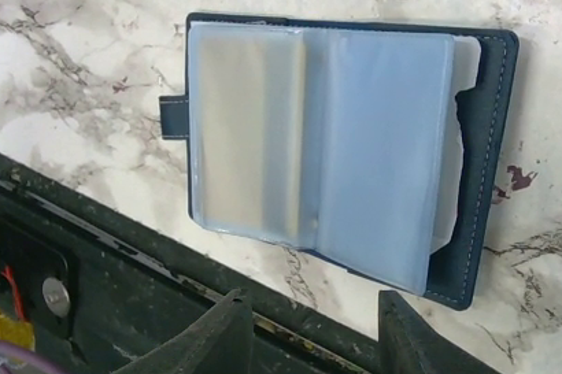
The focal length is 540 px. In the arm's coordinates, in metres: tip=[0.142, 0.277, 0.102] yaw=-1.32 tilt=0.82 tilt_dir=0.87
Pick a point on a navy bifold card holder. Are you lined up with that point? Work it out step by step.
Navy bifold card holder: at (313, 59)
Going straight down, the gripper lands at: (406, 253)
Gap right in the image ≈ -0.050 m
Gap up in the image ≈ 0.073 m
Image right, in the arm's axes = (cos(yaw), sin(yaw)) = (cos(-1.32), sin(-1.32)) = (0.248, -0.969)
Image up, in the arm's axes = (-sin(yaw), cos(yaw)) = (0.969, 0.248)
Move = gap right × image right + gap up × image up = -0.050 × (0.248, -0.969) + 0.073 × (0.969, 0.248) = (0.058, 0.067) m
New position = tip + move = (0.142, 0.277) + (0.058, 0.067) = (0.200, 0.344) m
Length of the move = √(0.058² + 0.067²) = 0.089 m
Lined up (within 0.02 m)? 0.089 ≥ 0.02, so no
